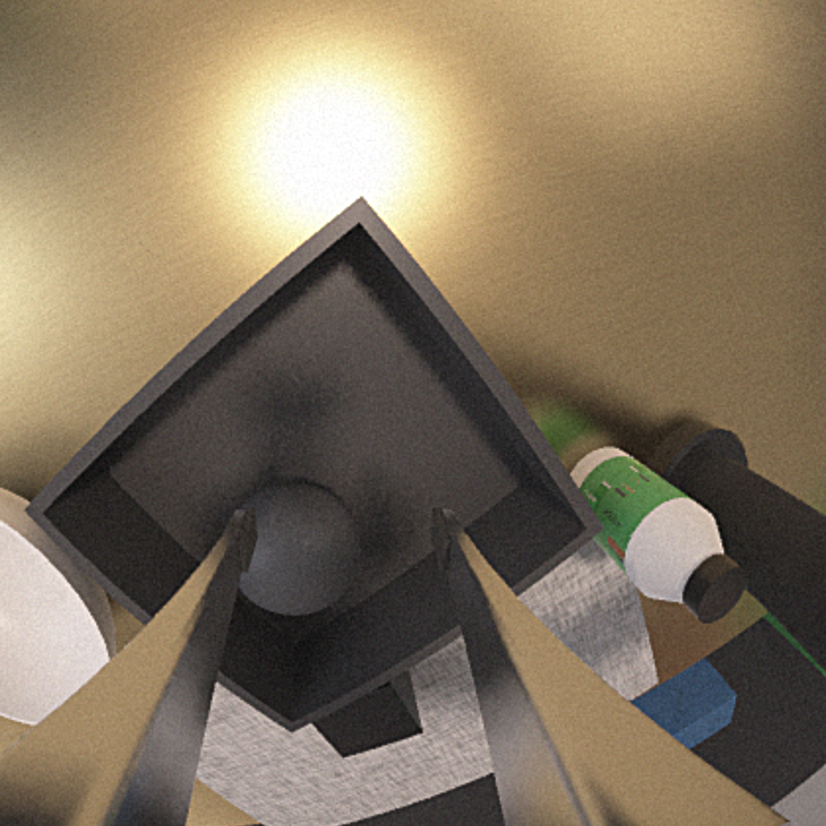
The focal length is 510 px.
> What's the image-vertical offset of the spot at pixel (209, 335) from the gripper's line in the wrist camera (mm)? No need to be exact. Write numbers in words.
up: forty-two millimetres
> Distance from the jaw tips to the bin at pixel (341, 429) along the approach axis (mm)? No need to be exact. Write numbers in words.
one hundred twenty-nine millimetres
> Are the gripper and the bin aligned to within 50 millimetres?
yep
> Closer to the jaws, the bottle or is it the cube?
the bottle
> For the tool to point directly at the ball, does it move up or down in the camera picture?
down
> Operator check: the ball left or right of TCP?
left
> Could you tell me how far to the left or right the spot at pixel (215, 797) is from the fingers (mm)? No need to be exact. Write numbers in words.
left: one hundred seventeen millimetres
